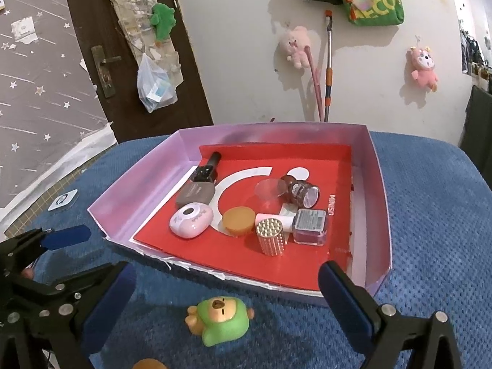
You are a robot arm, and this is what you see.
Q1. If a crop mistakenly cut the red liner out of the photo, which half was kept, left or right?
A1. Left.

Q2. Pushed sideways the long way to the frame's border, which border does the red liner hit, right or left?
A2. Left.

